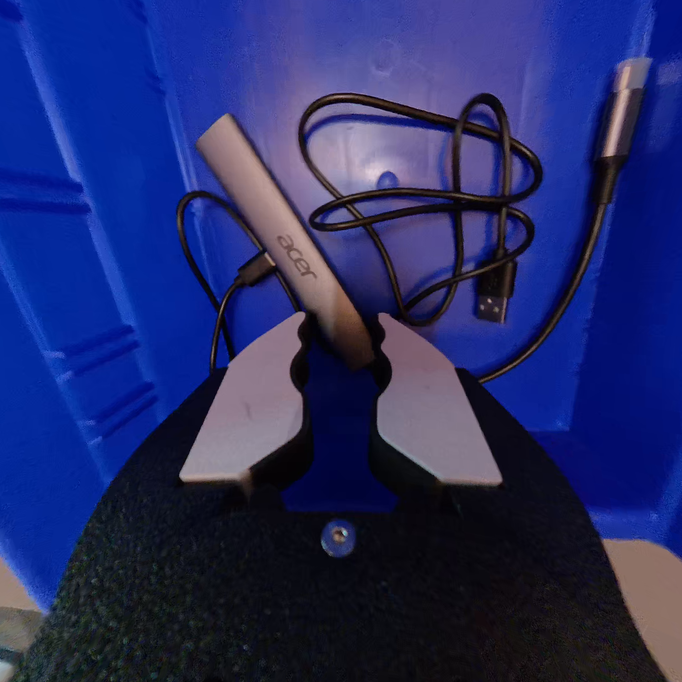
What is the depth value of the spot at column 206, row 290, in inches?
5.5 in

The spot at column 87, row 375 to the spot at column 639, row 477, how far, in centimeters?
20.9 cm

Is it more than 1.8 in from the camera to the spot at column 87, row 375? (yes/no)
yes

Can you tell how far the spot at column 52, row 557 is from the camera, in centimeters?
8.2 cm

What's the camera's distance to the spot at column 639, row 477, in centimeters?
11.7 cm

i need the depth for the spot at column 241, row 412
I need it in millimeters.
77 mm

